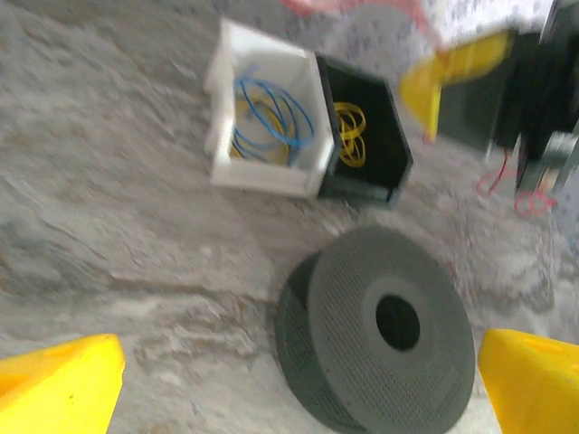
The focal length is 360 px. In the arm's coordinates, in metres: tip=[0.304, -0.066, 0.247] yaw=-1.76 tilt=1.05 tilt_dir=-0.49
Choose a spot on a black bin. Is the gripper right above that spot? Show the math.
Black bin: at (381, 172)
Going straight down, the gripper lands at: (158, 398)
Error right in the picture ~ 0.231 m
Error up in the picture ~ 0.279 m
Picture right, in the arm's axes = (cos(yaw), sin(yaw)) = (cos(-1.76), sin(-1.76)) = (-0.188, -0.982)
Picture up, in the arm's axes = (-sin(yaw), cos(yaw)) = (0.982, -0.188)
Move = error right * picture right + error up * picture up = 0.231 * (-0.188, -0.982) + 0.279 * (0.982, -0.188) = (0.231, -0.279) m
Goal = tip + move = (0.304, -0.066) + (0.231, -0.279) = (0.535, -0.345) m
Distance to move = sqrt(0.231**2 + (-0.279)**2) = 0.362 m
Lined up (within 0.02 m)? 0.362 >= 0.02, so no
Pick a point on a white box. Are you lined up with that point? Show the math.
White box: at (288, 65)
Going straight down, the gripper lands at: (158, 398)
Error right in the picture ~ 0.075 m
Error up in the picture ~ 0.370 m
Picture right, in the arm's axes = (cos(yaw), sin(yaw)) = (cos(-1.76), sin(-1.76)) = (-0.188, -0.982)
Picture up, in the arm's axes = (-sin(yaw), cos(yaw)) = (0.982, -0.188)
Move = error right * picture right + error up * picture up = 0.075 * (-0.188, -0.982) + 0.370 * (0.982, -0.188) = (0.349, -0.143) m
Goal = tip + move = (0.304, -0.066) + (0.349, -0.143) = (0.653, -0.209) m
Distance to move = sqrt(0.349**2 + (-0.143)**2) = 0.377 m
Lined up (within 0.02 m)? 0.377 >= 0.02, so no
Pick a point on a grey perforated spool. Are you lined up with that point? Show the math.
Grey perforated spool: at (378, 289)
Going straight down, the gripper lands at: (158, 398)
Error right in the picture ~ 0.175 m
Error up in the picture ~ 0.097 m
Picture right, in the arm's axes = (cos(yaw), sin(yaw)) = (cos(-1.76), sin(-1.76)) = (-0.188, -0.982)
Picture up, in the arm's axes = (-sin(yaw), cos(yaw)) = (0.982, -0.188)
Move = error right * picture right + error up * picture up = 0.175 * (-0.188, -0.982) + 0.097 * (0.982, -0.188) = (0.062, -0.190) m
Goal = tip + move = (0.304, -0.066) + (0.062, -0.190) = (0.366, -0.256) m
Distance to move = sqrt(0.062**2 + (-0.190)**2) = 0.200 m
Lined up (within 0.02 m)? 0.200 >= 0.02, so no
